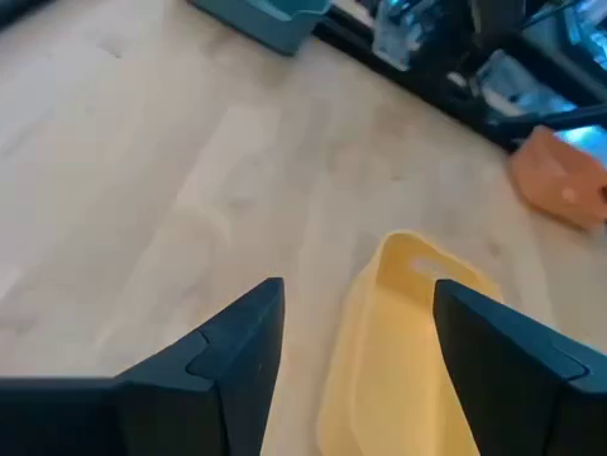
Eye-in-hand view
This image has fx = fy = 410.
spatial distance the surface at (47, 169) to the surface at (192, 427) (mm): 254
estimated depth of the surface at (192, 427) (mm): 51
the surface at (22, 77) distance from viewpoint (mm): 284
